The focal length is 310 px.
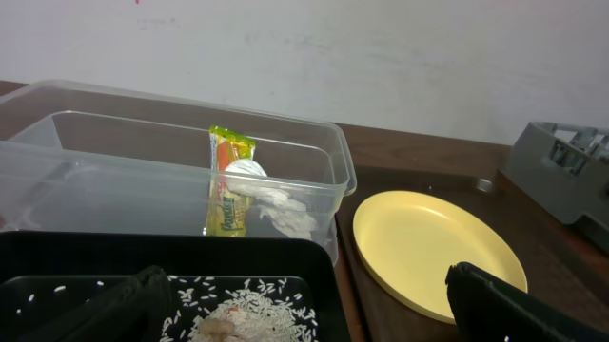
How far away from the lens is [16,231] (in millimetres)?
227

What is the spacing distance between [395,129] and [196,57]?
0.407 metres

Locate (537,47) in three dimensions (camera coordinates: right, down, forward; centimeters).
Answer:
(43.7, -23.6, 57.9)

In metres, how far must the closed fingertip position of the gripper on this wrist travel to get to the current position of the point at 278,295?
0.190

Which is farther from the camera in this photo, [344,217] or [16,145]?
[344,217]

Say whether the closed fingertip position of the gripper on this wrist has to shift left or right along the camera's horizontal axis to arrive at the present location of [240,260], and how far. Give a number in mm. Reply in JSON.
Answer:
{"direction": "left", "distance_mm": 57}

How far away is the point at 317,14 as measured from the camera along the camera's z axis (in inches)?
20.25

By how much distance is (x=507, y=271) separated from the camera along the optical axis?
12.88 inches

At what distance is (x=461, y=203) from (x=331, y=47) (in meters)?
0.336

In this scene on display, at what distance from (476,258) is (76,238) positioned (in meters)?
0.392

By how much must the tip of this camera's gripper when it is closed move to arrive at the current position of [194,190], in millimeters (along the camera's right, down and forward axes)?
(-91, -18, 159)

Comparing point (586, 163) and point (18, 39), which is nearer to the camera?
point (586, 163)

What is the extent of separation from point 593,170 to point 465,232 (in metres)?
0.217

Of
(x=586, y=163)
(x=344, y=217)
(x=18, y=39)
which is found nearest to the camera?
(x=344, y=217)

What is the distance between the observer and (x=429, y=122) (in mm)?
642

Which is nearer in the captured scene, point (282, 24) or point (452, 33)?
point (282, 24)

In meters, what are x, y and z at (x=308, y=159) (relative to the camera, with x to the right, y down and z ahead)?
(0.003, -0.015, 0.375)

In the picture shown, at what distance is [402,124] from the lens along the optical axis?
2.096ft

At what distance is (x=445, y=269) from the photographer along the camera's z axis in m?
0.330

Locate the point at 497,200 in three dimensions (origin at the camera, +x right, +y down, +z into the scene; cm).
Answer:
(29.2, 4.5, 47.1)

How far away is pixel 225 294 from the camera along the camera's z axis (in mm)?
260

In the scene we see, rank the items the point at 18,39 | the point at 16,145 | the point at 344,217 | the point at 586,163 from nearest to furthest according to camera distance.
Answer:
the point at 16,145 < the point at 344,217 < the point at 586,163 < the point at 18,39

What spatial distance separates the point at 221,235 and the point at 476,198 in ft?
1.258

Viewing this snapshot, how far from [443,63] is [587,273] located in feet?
1.304

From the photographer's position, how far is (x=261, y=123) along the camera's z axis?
35.2 centimetres

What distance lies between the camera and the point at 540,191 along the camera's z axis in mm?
492

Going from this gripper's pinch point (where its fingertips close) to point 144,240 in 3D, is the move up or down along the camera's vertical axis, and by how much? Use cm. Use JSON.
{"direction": "down", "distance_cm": 2.3}
